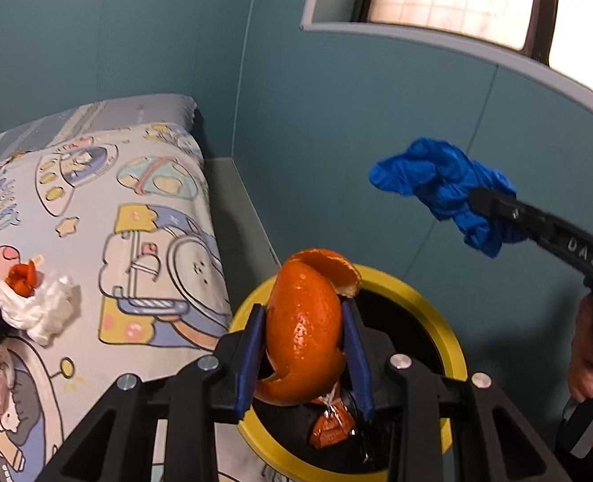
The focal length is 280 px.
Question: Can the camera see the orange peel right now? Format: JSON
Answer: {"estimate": true}

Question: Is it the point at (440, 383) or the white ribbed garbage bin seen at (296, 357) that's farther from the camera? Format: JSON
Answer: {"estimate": null}

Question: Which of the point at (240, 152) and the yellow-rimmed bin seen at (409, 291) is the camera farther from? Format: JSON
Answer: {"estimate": "point at (240, 152)"}

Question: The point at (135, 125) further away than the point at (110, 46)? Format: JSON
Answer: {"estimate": false}

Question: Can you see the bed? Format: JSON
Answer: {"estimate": true}

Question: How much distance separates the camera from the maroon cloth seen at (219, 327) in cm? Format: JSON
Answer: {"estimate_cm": null}

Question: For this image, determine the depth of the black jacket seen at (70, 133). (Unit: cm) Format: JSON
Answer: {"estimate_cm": null}

